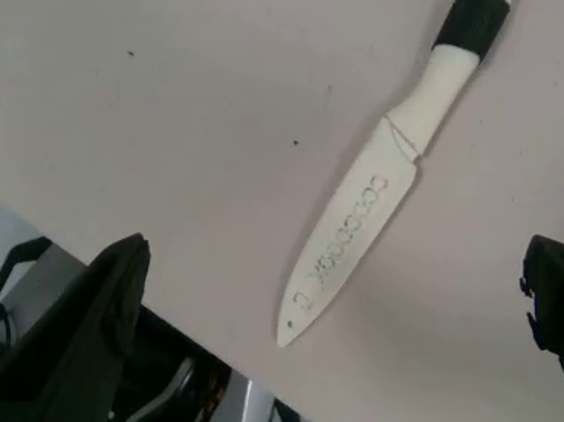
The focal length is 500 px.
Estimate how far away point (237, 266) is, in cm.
24.5
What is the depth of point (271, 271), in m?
0.244
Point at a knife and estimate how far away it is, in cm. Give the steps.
Location: (378, 202)
Opposite edges: (364, 147), (414, 178)
Size in pixels = √((414 − 364)² + (178 − 147)²) = 59 px
Real size ≈ 2.7 cm
Depth = focal length × real size / size in pixels = 500 × 2.7 / 59 = 22.9 cm
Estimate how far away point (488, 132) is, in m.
0.231
